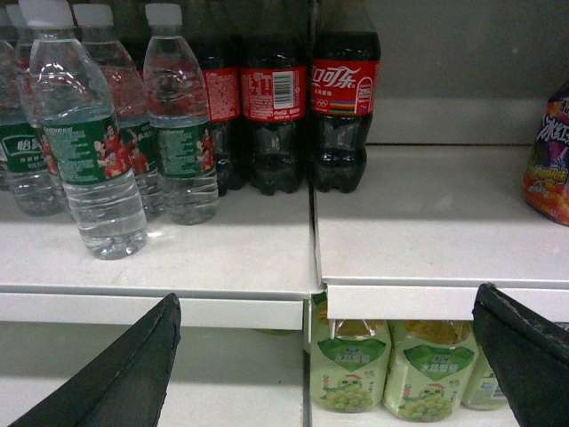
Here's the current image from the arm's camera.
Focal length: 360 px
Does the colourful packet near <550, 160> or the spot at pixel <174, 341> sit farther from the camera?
the colourful packet near <550, 160>
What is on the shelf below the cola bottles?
Green cans with pictures of grapes are on the lower shelf.
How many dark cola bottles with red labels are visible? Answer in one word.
Three
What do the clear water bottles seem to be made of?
They seem to be made of clear plastic.
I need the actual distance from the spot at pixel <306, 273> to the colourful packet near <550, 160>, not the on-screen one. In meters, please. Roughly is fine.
0.30 meters
